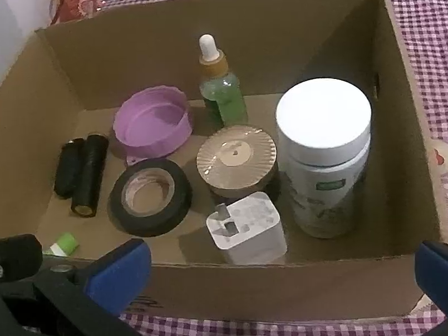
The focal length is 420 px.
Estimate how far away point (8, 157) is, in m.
0.302
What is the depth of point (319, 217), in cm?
27.4
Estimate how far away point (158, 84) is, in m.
0.397
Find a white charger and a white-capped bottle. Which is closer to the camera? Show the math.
White charger: at (247, 226), depth ≈ 25.3 cm
White-capped bottle: at (325, 156), depth ≈ 22.2 cm
Compare the depths: 22.2 < 25.3
Closer to the camera: white-capped bottle
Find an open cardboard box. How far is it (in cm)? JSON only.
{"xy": [416, 117], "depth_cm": 22.8}
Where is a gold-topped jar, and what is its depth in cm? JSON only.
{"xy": [236, 162], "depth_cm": 30.7}
